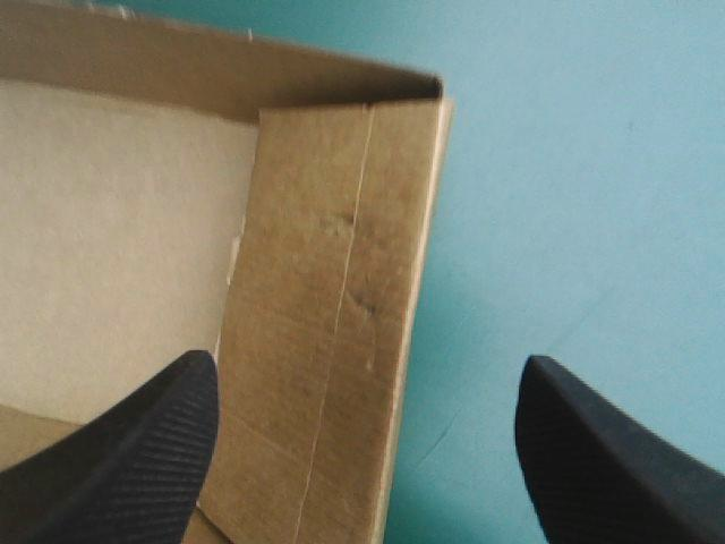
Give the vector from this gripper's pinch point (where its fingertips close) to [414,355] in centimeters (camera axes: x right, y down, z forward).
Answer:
(2.6, 2.4, 16.3)

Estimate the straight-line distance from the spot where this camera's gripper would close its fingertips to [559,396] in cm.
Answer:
4.1

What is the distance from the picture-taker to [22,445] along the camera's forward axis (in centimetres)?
26.4

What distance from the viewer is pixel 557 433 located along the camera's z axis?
0.100 m

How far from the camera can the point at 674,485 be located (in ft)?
0.241

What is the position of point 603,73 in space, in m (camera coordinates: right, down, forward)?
(0.123, -0.088, 0.287)

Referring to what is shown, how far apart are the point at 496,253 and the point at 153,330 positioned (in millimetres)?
179

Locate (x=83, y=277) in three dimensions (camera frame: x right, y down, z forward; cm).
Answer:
(-14.2, 1.6, 28.7)

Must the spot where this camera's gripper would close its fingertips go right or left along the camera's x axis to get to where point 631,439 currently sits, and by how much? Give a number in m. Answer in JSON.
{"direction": "right", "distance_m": 0.040}

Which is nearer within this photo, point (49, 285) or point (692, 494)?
point (692, 494)

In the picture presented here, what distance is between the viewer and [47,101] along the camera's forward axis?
11.48 inches

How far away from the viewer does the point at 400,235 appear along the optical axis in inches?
7.54

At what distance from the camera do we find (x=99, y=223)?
0.288 meters

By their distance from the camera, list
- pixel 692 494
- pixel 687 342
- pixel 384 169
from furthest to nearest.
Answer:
pixel 687 342
pixel 384 169
pixel 692 494

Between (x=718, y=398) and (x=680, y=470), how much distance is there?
239mm

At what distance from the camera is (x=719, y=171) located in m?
0.281

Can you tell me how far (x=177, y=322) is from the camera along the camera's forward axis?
28.5 cm

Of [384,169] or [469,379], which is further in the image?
[469,379]

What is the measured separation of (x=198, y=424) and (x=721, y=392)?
10.50 inches

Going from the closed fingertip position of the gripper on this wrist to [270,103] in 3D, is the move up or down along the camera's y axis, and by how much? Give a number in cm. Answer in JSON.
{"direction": "up", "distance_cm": 9.6}

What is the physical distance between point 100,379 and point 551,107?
268 mm

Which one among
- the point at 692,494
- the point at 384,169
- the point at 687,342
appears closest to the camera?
the point at 692,494

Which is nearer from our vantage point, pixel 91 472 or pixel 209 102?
pixel 91 472

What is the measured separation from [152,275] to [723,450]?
29.4 centimetres

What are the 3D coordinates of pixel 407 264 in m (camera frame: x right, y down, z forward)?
(0.015, 0.006, 0.188)

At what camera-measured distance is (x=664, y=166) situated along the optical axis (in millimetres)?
282
